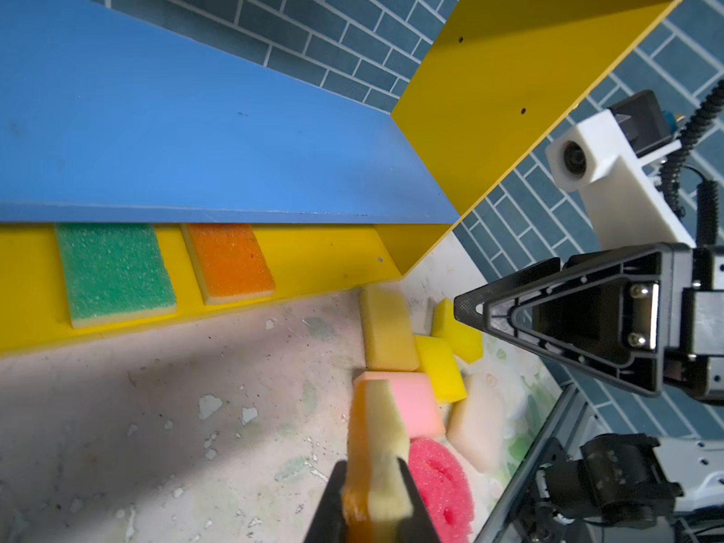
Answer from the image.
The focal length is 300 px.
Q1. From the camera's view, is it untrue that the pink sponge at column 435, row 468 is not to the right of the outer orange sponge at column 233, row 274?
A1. yes

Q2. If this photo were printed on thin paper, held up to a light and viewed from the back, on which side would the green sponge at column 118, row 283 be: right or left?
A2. right

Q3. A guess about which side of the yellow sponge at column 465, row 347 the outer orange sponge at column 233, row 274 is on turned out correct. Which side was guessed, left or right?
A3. left

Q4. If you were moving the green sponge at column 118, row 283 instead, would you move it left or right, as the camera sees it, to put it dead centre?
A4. right

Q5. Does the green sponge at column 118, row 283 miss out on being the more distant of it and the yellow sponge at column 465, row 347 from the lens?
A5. yes

